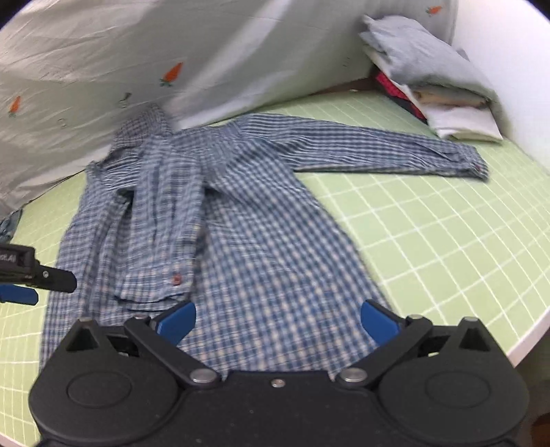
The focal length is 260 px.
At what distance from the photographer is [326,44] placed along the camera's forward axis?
44.4 cm

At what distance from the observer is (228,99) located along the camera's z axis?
52.0cm

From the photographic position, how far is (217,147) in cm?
44.3

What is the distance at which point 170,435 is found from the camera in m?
0.04

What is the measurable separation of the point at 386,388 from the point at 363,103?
0.64 meters

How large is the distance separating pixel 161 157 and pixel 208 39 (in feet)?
0.96

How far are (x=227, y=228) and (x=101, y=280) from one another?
0.17 metres

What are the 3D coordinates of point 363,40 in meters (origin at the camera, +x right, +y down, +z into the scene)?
(0.195, -0.474, 0.450)

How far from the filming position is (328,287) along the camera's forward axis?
0.24m

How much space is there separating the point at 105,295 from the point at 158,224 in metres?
0.12

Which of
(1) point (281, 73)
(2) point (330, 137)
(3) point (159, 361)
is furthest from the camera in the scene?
(1) point (281, 73)

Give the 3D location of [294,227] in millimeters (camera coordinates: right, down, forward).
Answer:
(14, -15, 292)

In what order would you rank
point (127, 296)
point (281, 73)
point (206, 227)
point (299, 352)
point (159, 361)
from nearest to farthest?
point (159, 361) → point (299, 352) → point (127, 296) → point (206, 227) → point (281, 73)

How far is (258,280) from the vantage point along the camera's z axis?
0.25 metres

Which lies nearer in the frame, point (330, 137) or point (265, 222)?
point (265, 222)

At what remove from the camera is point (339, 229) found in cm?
27.1

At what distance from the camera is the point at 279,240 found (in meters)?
0.28

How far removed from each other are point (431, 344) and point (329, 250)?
7.40 inches

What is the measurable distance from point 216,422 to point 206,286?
22.4 cm

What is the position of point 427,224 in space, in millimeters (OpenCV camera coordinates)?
(178, -19, 276)

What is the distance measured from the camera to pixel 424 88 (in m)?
0.35

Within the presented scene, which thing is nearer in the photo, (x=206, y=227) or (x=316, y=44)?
(x=206, y=227)

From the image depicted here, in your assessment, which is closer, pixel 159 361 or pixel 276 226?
pixel 159 361
